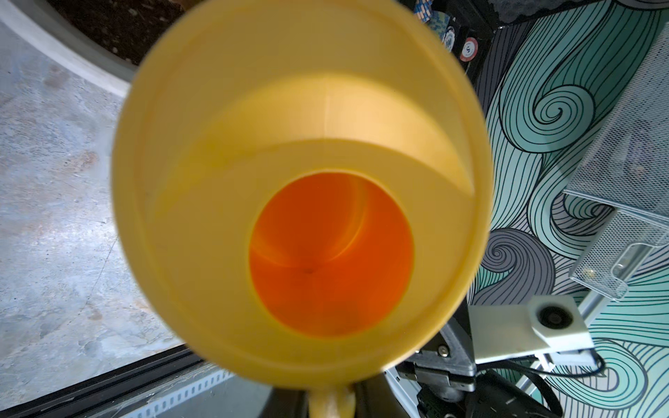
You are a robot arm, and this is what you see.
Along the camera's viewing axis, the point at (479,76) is 24.7 in out.
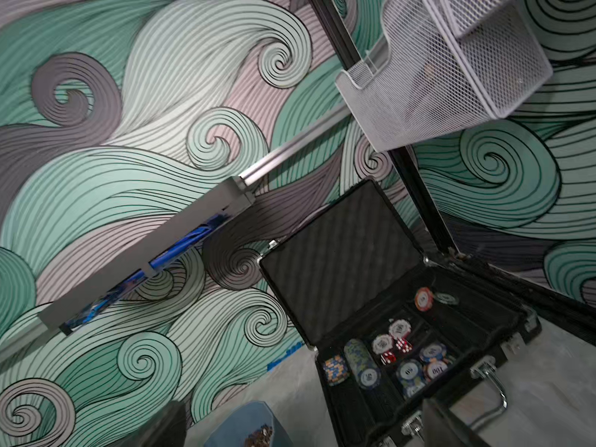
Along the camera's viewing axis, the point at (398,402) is 12.7 in out.
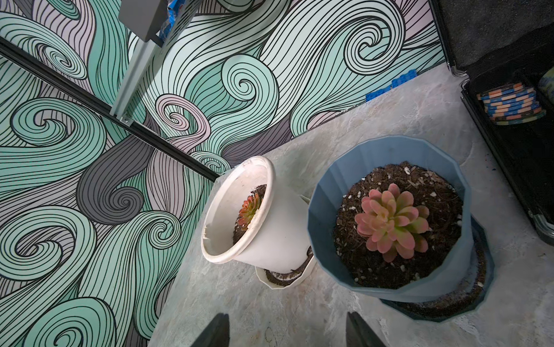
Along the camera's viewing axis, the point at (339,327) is 10.3 in out.
